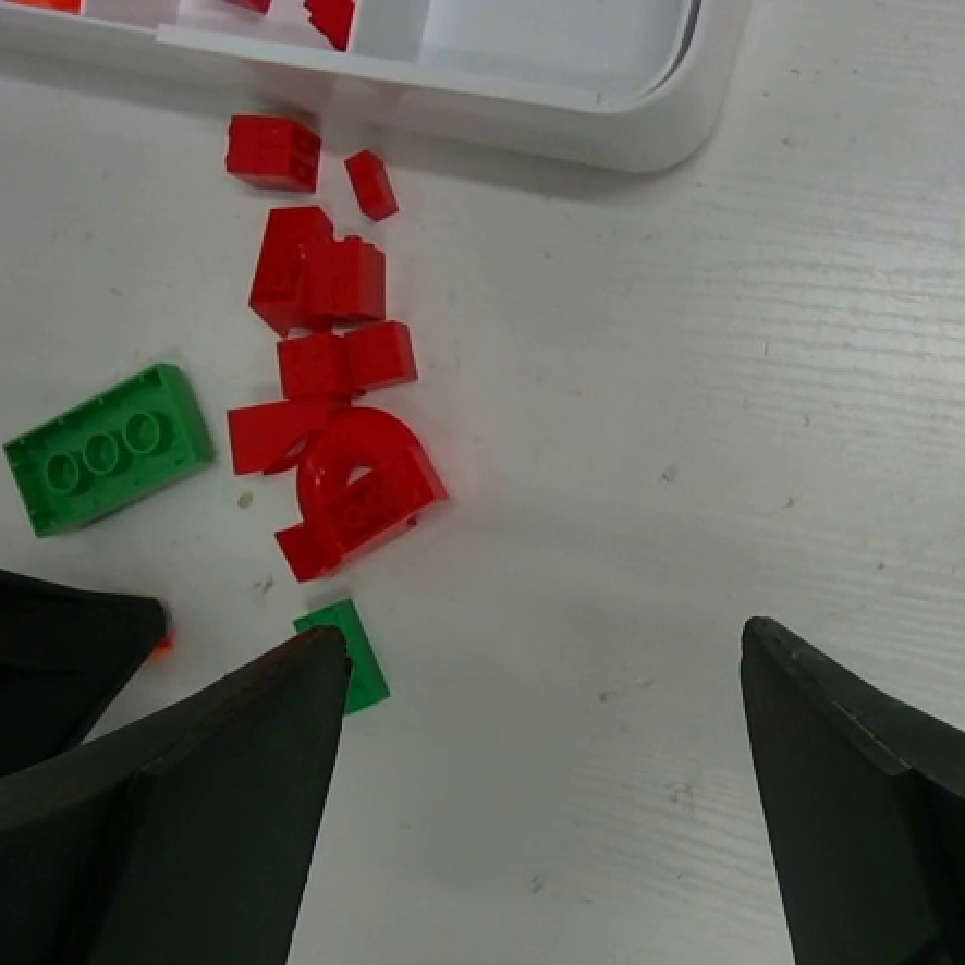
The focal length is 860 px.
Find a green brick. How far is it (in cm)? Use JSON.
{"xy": [112, 452], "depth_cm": 26.4}
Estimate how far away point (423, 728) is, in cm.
25.4
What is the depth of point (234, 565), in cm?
26.5
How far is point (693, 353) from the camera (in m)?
0.23
